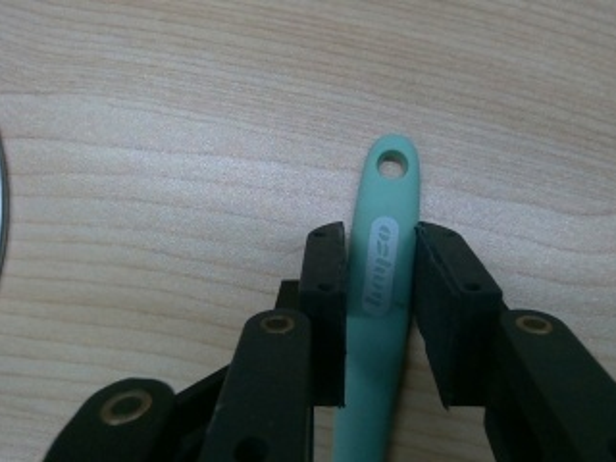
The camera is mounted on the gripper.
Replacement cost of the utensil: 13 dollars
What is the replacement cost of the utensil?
13 dollars
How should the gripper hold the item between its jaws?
Gently but firmly by its sides
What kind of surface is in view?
It is a pale surface with a wood-grain pattern.
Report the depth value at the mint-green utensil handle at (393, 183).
3.6 inches
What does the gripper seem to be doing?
Grasping a handled item
